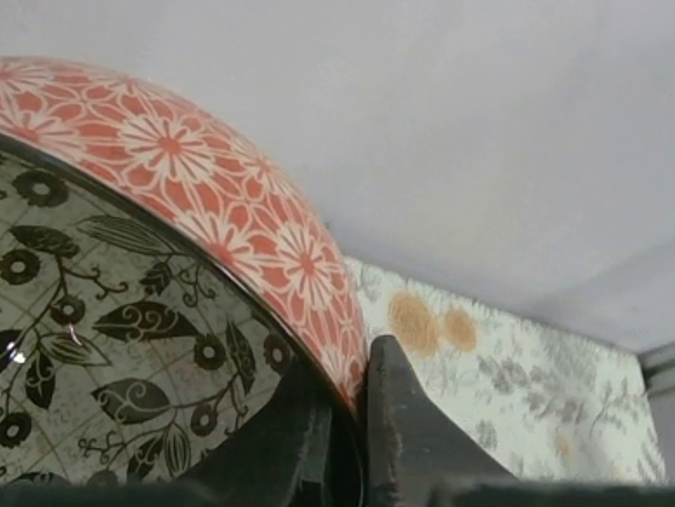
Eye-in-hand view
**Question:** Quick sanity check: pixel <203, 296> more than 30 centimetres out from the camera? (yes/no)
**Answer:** No

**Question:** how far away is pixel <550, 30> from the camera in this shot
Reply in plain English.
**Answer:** 29.0 centimetres from the camera.

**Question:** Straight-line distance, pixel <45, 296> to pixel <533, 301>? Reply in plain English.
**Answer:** About 39.7 centimetres.

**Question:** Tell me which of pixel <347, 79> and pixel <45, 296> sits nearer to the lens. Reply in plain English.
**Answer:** Pixel <45, 296> is closest.

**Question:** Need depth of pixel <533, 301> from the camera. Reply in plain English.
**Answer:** The depth is 51.2 centimetres.

